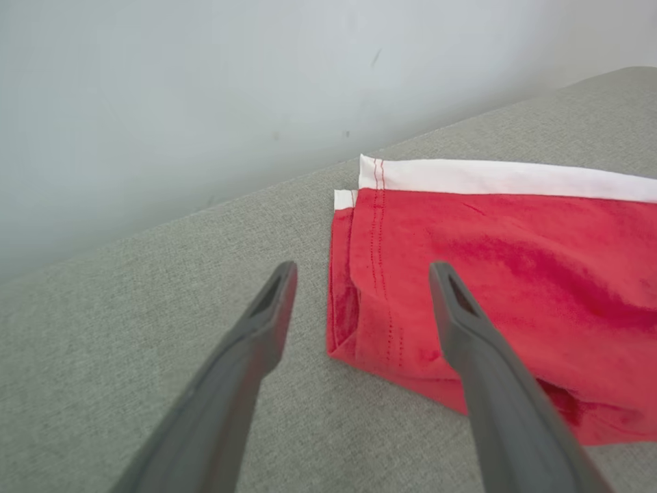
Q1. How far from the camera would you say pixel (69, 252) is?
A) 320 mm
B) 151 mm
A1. A

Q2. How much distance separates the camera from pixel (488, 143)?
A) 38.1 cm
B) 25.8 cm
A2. B

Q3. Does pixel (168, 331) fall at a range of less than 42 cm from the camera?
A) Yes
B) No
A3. A

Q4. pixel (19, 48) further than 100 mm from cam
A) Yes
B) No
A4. A

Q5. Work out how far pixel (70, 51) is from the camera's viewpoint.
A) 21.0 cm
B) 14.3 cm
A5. A

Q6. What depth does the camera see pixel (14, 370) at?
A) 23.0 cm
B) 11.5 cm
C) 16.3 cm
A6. C

